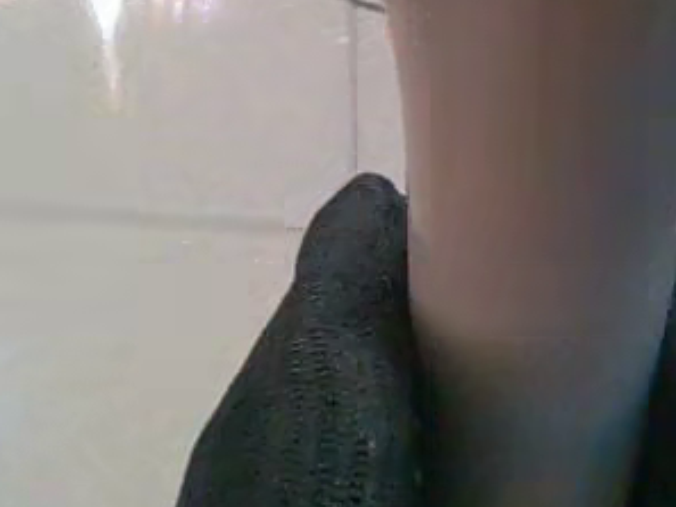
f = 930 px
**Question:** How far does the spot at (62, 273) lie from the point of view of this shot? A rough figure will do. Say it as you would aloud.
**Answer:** Ninety-two centimetres.

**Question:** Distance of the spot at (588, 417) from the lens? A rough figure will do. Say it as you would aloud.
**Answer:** Seven centimetres.

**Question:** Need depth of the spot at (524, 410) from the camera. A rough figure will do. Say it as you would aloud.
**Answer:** Seven centimetres.

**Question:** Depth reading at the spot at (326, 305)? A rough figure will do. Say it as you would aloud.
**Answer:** Seven centimetres.

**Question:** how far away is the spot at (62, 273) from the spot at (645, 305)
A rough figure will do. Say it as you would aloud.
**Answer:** Ninety centimetres.

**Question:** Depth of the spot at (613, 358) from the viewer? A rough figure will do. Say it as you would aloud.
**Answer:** Six centimetres.

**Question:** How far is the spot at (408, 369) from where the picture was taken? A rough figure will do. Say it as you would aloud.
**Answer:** Six centimetres.

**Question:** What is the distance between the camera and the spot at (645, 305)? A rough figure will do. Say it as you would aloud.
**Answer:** Six centimetres.

